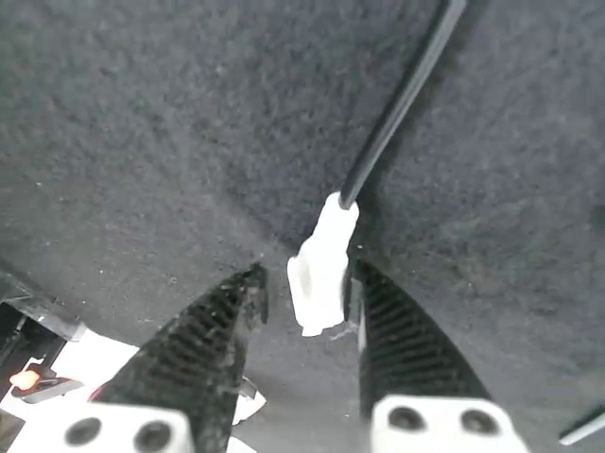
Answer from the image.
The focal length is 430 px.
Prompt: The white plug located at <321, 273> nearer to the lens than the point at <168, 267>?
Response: Yep

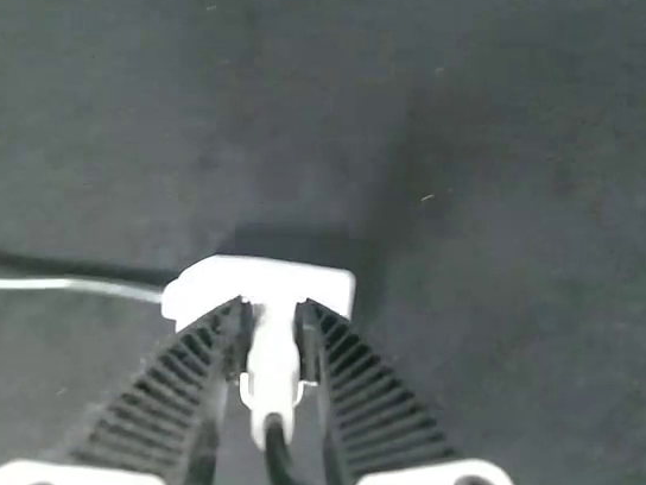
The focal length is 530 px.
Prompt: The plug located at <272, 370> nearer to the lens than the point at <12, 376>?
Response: Yep

